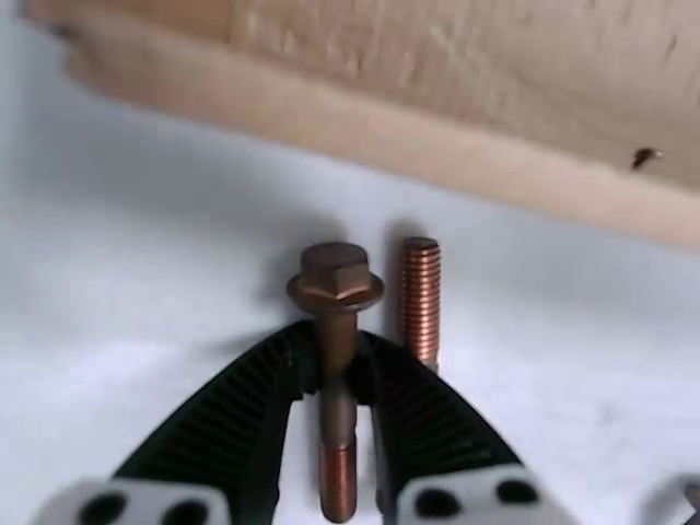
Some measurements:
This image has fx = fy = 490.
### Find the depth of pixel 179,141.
About 9.4 centimetres

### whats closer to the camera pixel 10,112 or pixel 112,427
Pixel 10,112

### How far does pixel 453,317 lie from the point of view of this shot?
About 10.8 centimetres

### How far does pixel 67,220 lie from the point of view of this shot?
About 9.8 centimetres

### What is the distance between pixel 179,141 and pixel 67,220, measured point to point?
About 2.8 centimetres

